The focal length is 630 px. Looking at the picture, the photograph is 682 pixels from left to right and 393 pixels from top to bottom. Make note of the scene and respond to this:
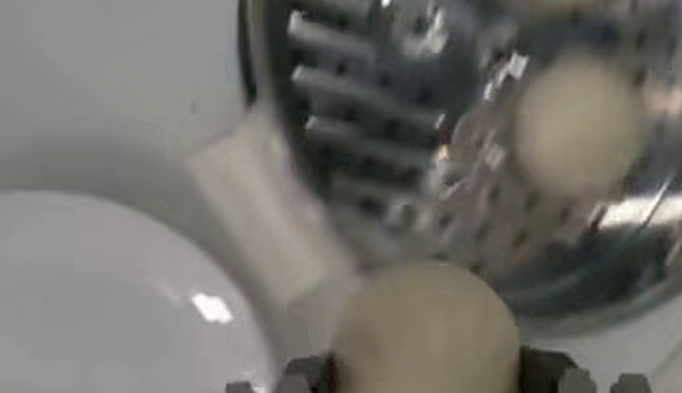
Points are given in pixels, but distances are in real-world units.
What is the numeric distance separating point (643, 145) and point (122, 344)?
1.236 ft

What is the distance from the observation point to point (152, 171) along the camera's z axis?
1.554ft

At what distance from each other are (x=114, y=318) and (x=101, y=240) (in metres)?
0.06

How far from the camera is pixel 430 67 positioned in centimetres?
35.4

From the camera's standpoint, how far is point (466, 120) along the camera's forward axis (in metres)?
0.36

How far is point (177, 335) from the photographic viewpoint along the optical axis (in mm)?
473

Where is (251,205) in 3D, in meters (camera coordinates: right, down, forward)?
(-0.040, 0.005, 0.295)

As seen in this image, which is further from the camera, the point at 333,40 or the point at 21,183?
the point at 21,183

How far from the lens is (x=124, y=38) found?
0.47m

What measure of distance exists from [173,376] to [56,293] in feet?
0.33

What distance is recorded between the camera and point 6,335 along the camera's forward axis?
45.4 cm

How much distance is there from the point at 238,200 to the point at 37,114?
23.8 centimetres

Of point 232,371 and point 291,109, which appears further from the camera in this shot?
point 232,371

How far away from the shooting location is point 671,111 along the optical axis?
373mm

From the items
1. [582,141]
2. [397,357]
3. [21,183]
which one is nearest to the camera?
[397,357]

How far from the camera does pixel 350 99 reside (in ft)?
1.14

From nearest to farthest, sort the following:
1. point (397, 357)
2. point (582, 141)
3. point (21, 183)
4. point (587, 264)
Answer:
1. point (397, 357)
2. point (582, 141)
3. point (587, 264)
4. point (21, 183)

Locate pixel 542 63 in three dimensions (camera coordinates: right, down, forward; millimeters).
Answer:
(119, -78, 363)

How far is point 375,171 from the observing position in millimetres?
352

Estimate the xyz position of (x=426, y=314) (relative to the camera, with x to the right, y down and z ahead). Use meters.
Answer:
(0.031, 0.043, 0.223)

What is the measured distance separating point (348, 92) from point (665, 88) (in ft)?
0.66

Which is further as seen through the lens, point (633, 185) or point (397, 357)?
point (633, 185)

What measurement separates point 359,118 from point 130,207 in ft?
0.62
